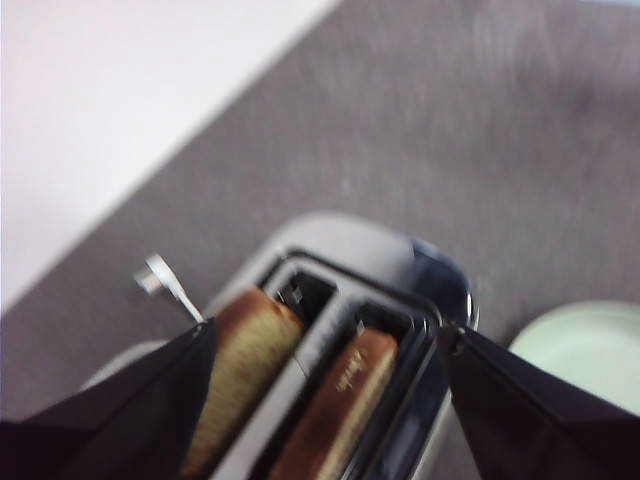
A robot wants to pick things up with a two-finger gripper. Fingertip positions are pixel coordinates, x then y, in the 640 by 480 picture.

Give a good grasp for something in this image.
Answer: [[144, 303], [185, 274]]

